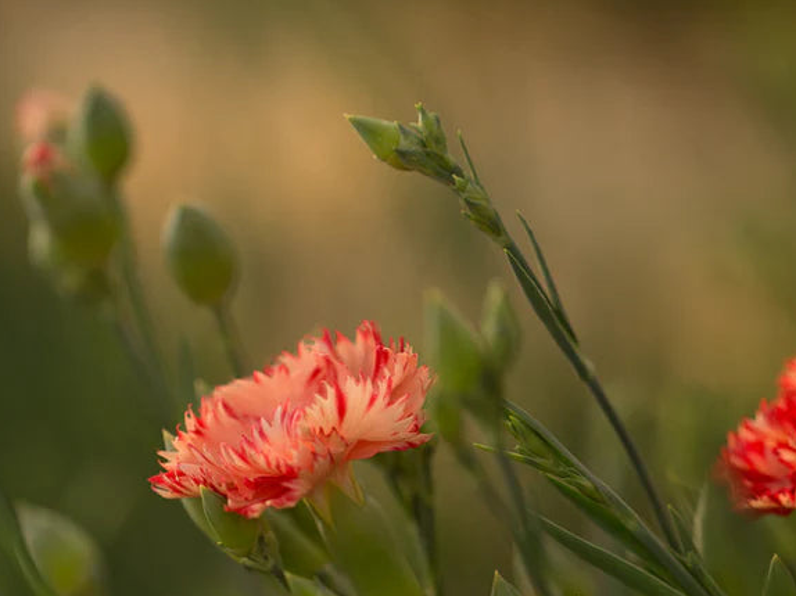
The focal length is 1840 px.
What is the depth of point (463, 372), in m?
0.271
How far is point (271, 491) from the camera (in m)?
0.290
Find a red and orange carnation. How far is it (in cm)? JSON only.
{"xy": [297, 423], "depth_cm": 29.0}
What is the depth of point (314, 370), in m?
0.305
